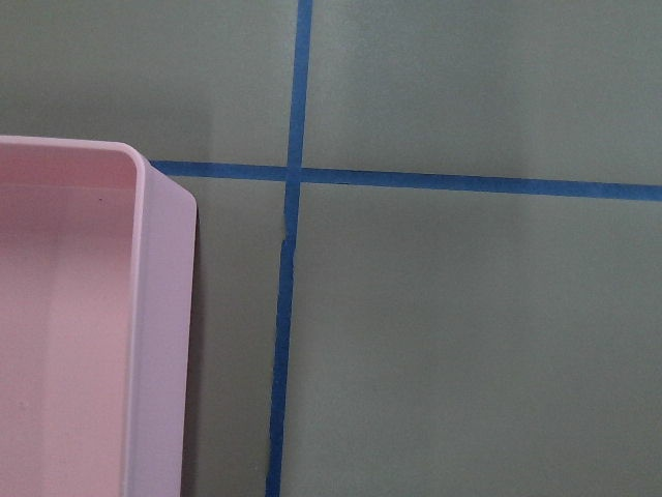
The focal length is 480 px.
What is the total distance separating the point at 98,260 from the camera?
0.334 meters

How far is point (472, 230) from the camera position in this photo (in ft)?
1.069

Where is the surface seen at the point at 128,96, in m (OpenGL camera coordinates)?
(-0.144, 0.106, -0.338)

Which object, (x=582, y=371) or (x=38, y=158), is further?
(x=582, y=371)

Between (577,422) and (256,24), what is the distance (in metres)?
0.351

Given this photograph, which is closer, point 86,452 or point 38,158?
point 38,158

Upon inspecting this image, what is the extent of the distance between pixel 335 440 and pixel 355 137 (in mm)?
209

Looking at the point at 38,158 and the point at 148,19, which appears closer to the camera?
the point at 38,158

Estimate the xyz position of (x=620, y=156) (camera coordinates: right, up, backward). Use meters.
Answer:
(0.194, 0.061, -0.322)

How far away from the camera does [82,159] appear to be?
25.8cm

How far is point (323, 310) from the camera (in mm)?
329

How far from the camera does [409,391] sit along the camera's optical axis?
326 millimetres

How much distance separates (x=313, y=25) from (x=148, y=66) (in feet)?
0.394

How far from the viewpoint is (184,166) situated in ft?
1.100

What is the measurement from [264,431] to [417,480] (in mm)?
109

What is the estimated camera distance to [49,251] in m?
0.336

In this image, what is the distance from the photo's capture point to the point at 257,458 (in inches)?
12.98

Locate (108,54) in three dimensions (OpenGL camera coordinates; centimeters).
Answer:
(-15.9, 13.7, -33.9)

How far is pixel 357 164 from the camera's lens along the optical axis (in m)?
0.330

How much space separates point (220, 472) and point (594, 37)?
1.288ft

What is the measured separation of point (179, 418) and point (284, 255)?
128 millimetres
